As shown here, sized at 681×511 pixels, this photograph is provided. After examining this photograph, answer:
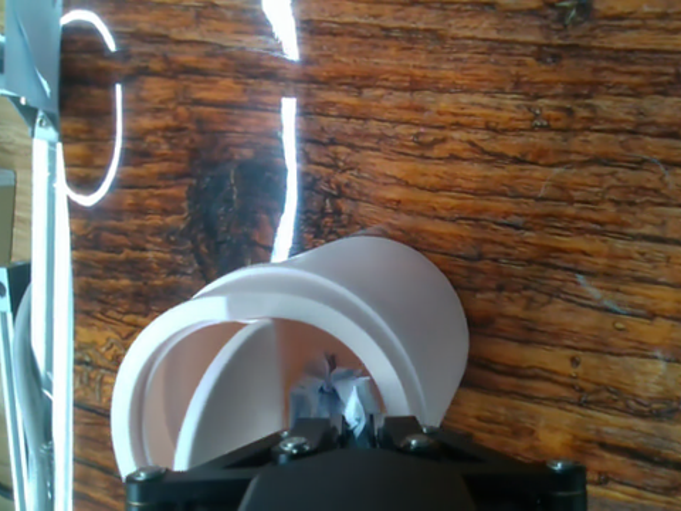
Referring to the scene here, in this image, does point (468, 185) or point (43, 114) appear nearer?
point (468, 185)

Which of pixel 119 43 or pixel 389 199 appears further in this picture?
pixel 119 43

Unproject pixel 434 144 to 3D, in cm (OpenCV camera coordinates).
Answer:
(5.7, -6.7, 38.2)

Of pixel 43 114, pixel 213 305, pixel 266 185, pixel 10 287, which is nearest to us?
pixel 213 305

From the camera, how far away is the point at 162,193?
0.456m

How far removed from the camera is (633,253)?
35.4 cm

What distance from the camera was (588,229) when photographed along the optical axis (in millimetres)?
360

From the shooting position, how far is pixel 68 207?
486mm

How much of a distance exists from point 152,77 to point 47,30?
0.244 feet

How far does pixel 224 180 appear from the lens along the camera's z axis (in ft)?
1.433

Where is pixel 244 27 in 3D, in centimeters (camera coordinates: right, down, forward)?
(-6.1, -14.5, 41.2)

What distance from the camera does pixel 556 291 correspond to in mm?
372

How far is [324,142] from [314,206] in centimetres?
4.2

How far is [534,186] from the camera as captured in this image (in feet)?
1.202

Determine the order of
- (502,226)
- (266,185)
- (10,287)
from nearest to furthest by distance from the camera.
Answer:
(502,226), (266,185), (10,287)

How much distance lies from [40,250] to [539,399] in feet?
1.250

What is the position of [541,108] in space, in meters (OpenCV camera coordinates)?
(0.114, -0.083, 0.358)

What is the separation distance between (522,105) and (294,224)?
0.162 metres

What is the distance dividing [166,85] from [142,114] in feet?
0.091

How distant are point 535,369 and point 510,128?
0.476ft

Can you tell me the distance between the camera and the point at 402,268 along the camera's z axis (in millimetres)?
345

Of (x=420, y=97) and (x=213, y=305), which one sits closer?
(x=213, y=305)

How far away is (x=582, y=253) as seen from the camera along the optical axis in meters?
0.363
